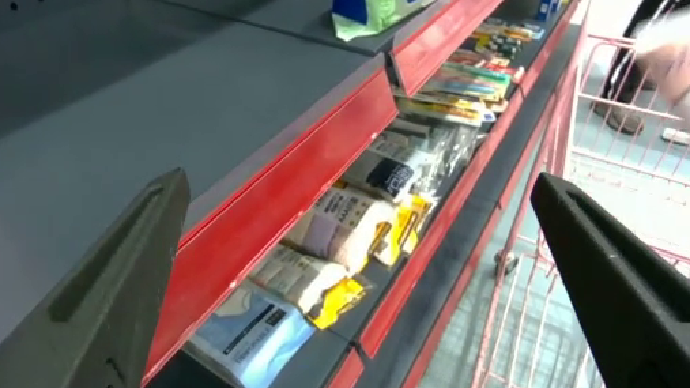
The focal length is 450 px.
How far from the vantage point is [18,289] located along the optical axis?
18.7 cm

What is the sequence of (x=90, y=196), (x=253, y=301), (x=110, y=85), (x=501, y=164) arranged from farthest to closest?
1. (x=501, y=164)
2. (x=253, y=301)
3. (x=110, y=85)
4. (x=90, y=196)

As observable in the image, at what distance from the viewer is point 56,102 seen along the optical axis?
29.8cm

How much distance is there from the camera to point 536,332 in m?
1.21

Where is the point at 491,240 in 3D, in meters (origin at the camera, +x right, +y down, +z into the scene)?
(0.462, 0.149, 1.427)

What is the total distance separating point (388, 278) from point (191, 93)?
19.70 inches

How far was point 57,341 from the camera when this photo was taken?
7.4 cm

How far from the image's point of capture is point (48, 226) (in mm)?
215

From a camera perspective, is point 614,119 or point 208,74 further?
point 614,119

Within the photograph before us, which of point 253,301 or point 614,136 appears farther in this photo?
point 614,136

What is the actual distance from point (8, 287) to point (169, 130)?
0.12m

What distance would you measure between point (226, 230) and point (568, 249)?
160mm

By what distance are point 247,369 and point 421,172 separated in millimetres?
437

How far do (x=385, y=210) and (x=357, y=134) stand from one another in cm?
43.2

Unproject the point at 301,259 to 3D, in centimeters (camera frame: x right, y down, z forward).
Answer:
(-7.0, 10.3, 69.4)

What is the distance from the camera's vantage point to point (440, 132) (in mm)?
920

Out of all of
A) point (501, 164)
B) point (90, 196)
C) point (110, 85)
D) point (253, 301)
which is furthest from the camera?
point (501, 164)

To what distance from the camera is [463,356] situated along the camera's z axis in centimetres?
115.4

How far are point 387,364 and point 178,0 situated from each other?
0.85 m

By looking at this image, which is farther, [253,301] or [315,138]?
[253,301]

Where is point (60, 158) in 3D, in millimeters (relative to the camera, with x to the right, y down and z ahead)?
(-166, -21, 253)

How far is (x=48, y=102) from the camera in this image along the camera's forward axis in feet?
0.98

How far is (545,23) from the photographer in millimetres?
1430
